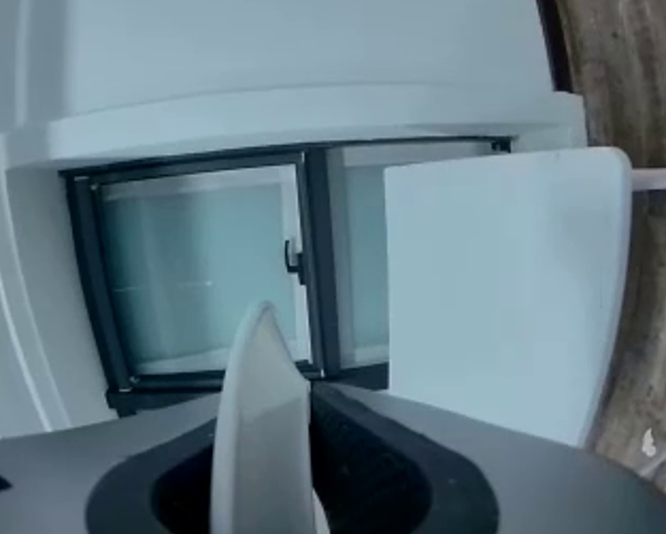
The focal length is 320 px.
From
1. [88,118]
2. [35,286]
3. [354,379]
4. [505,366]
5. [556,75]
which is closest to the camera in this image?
[505,366]

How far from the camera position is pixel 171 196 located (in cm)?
101.4

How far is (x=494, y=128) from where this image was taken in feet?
3.012

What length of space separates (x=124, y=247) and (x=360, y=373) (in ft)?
3.341

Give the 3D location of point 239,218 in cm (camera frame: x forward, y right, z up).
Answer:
(108.2, -32.7, 17.0)

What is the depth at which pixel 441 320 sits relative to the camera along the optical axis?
582 mm

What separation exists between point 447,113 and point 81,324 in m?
1.384

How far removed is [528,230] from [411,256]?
14.08 inches

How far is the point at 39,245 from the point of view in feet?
2.490

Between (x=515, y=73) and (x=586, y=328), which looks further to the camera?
(x=515, y=73)

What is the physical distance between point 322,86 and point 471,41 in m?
0.477

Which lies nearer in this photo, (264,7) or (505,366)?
(505,366)

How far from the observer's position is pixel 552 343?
31.4 centimetres

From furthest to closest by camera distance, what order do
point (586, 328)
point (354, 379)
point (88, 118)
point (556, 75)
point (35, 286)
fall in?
point (354, 379) > point (556, 75) > point (35, 286) > point (88, 118) > point (586, 328)

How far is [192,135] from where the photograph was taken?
0.684m

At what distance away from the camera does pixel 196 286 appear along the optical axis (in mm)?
1114

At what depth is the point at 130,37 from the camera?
613mm

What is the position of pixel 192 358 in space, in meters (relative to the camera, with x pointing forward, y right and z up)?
(1.185, -0.547, -0.371)

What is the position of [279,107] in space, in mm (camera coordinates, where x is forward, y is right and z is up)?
(703, -123, 381)

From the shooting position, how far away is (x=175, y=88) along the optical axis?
67.5 cm

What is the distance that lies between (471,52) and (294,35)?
0.505 metres

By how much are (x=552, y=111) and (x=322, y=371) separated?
1195 millimetres

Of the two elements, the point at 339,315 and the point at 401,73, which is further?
the point at 339,315
